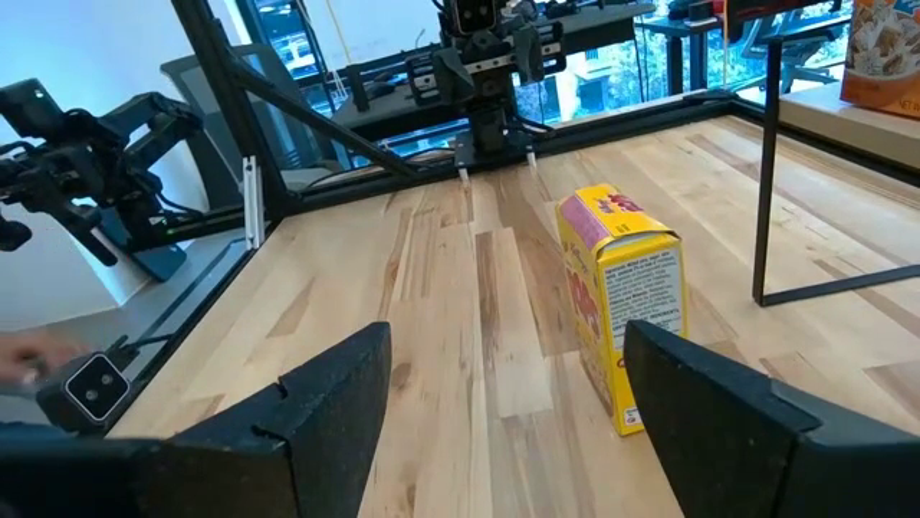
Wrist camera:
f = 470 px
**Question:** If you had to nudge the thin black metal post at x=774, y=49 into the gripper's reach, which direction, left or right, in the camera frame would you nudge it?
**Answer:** left

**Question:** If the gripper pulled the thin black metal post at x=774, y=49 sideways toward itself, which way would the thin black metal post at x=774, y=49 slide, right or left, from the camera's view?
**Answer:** left

